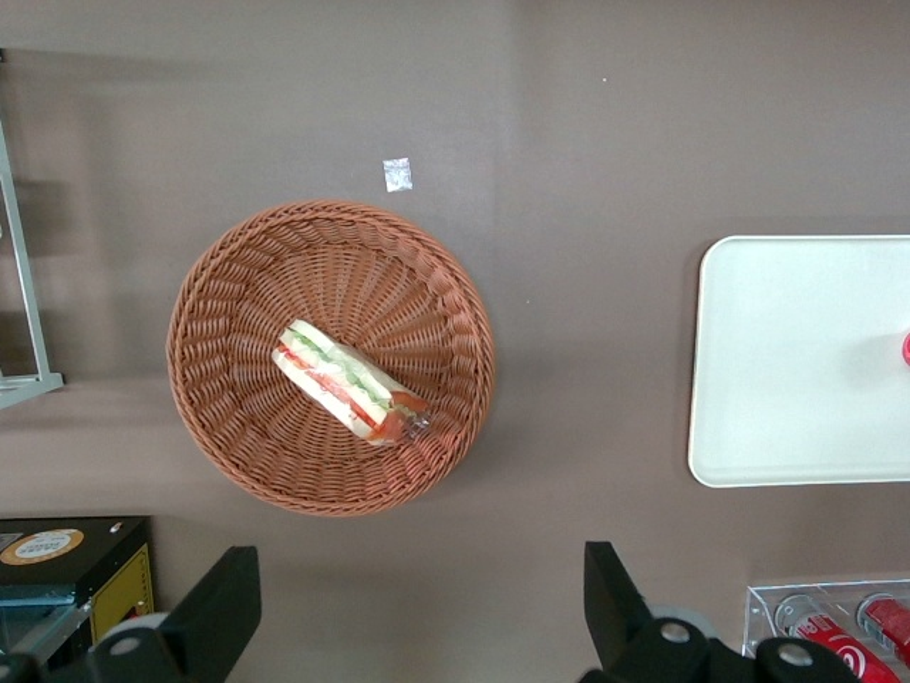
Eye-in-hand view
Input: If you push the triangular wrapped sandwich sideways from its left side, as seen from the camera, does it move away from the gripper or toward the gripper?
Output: Toward the gripper.
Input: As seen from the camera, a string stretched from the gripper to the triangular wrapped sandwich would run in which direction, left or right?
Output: Left.
